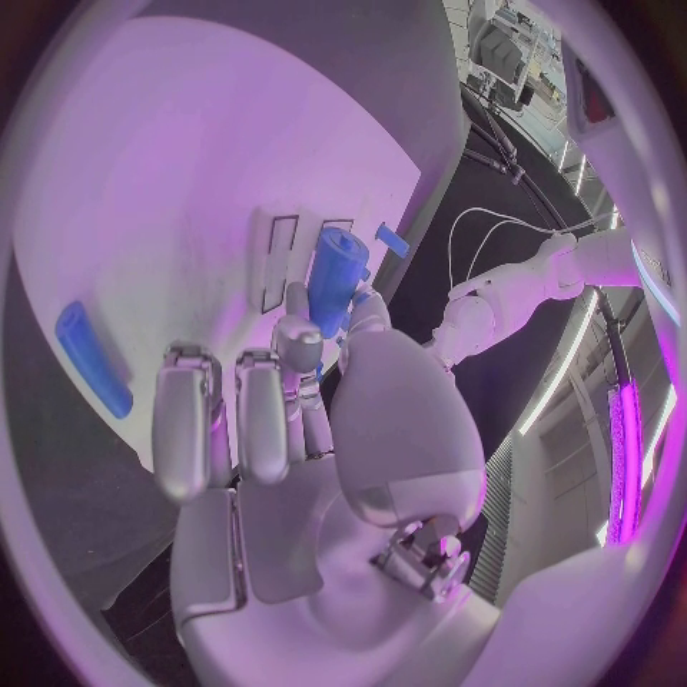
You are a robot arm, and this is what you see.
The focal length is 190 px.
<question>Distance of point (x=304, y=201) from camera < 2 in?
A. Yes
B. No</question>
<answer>B. No</answer>
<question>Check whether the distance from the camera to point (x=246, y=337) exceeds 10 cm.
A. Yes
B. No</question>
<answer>A. Yes</answer>
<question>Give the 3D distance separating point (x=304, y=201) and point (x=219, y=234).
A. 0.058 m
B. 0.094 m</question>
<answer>A. 0.058 m</answer>
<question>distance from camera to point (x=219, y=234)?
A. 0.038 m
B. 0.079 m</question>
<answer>B. 0.079 m</answer>
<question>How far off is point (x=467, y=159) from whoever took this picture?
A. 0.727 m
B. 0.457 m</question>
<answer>B. 0.457 m</answer>
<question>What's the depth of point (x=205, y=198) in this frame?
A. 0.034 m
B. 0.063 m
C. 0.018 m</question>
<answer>B. 0.063 m</answer>
